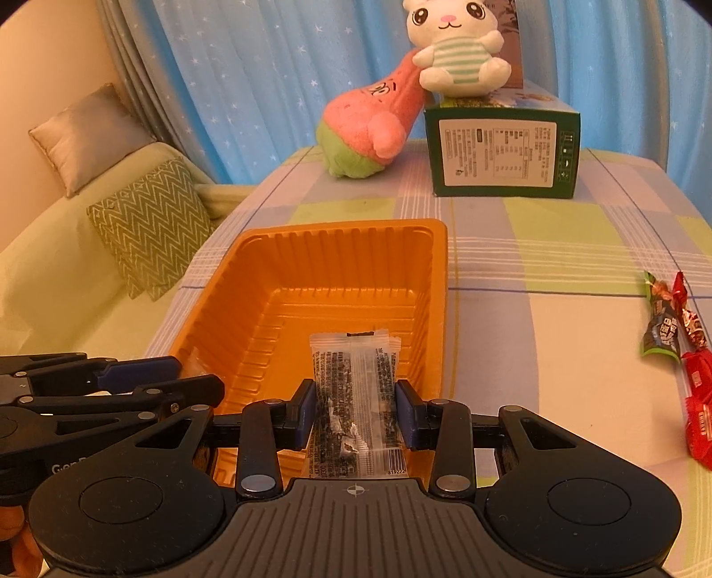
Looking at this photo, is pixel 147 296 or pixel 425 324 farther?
pixel 147 296

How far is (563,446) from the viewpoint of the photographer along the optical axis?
0.218 feet

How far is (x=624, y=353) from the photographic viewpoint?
0.22m

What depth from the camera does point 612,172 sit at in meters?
0.41

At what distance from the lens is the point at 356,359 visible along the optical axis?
0.15 metres

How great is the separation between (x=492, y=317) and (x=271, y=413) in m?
0.24

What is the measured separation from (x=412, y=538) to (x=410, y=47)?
84.8cm

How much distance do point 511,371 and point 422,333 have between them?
8.4 cm

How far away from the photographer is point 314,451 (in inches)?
4.91

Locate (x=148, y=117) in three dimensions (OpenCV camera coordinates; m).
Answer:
(-0.886, -0.819, 1.056)

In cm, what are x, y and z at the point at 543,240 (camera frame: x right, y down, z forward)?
(21.5, -7.7, 33.1)

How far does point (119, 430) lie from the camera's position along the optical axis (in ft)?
0.28

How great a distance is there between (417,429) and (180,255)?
1153 mm

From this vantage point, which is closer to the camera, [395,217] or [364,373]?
[364,373]

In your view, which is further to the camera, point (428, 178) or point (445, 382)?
point (428, 178)

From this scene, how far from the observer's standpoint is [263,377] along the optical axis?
292 mm

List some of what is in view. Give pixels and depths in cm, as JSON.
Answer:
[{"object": "white bunny plush", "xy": [459, 49], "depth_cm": 30.1}, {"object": "green box", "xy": [503, 151], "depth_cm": 35.6}, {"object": "pink plush", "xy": [370, 125], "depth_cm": 42.7}]

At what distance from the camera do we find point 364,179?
503 mm
